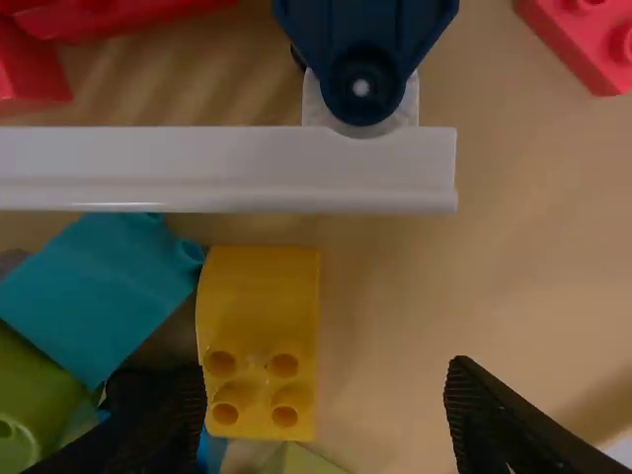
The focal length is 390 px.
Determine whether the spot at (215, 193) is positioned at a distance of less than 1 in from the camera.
No.
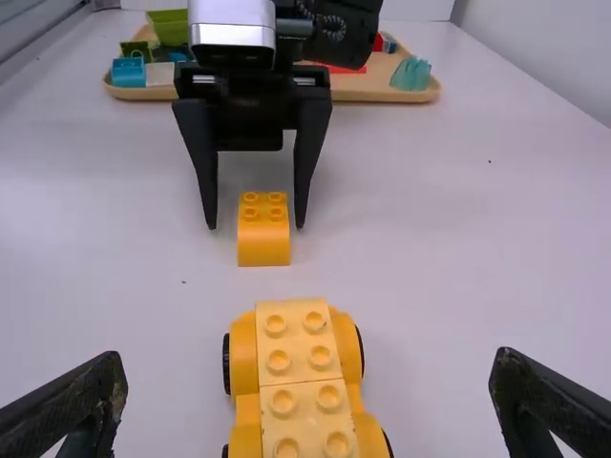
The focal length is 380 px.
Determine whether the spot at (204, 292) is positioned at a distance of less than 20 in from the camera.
Yes.
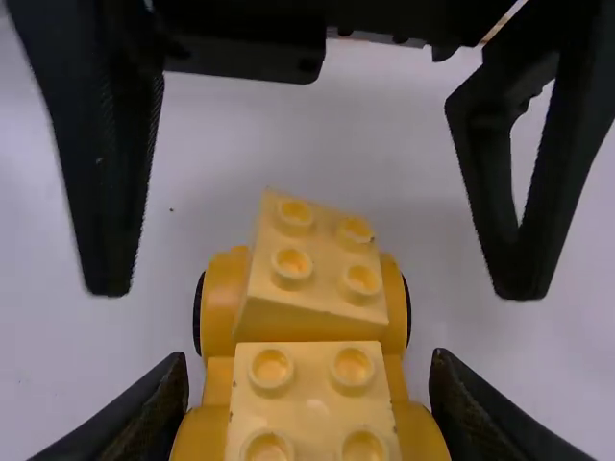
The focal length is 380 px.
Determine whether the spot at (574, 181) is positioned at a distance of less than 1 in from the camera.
No.
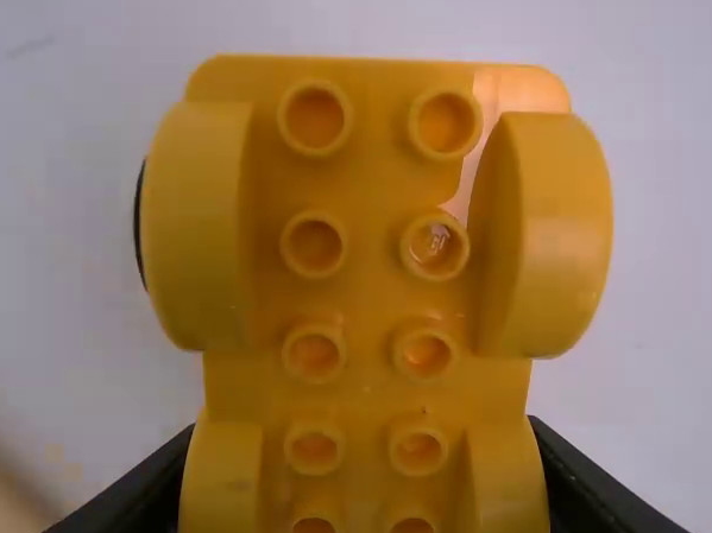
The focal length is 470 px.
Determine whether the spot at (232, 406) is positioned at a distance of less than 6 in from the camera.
Yes.
